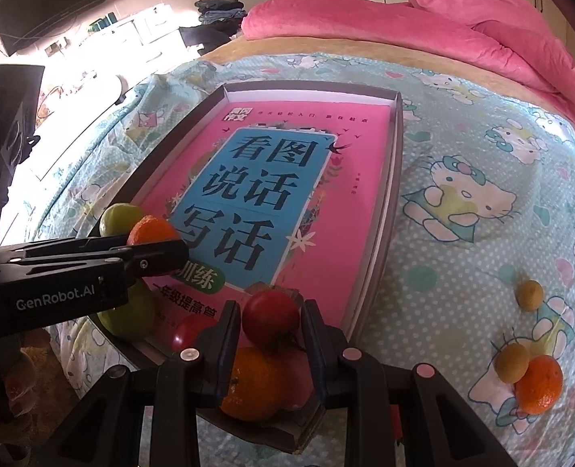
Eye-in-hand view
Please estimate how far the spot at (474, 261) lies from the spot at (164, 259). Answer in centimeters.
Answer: 20.4 centimeters
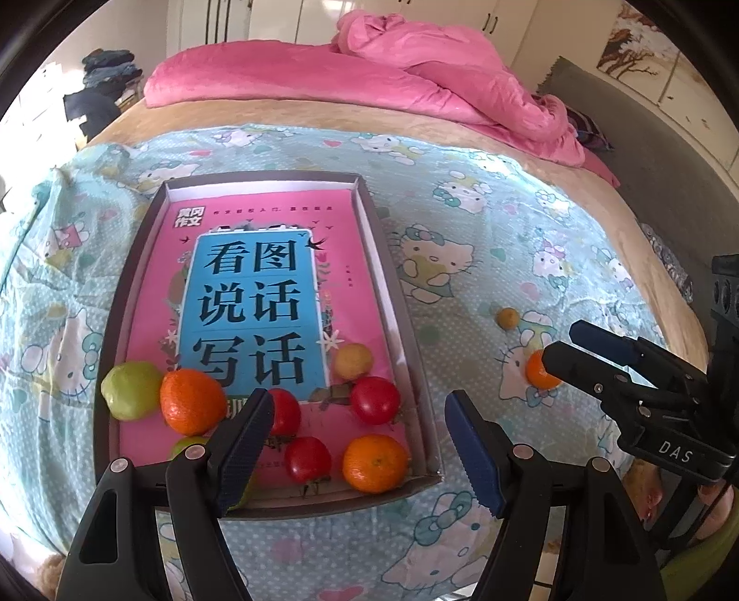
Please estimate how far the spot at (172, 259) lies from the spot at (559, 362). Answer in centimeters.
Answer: 30.5 centimeters
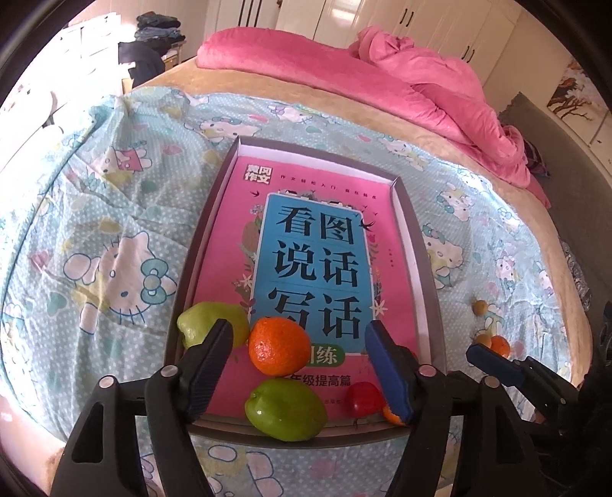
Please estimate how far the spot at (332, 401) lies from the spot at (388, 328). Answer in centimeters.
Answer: 8.6 centimeters
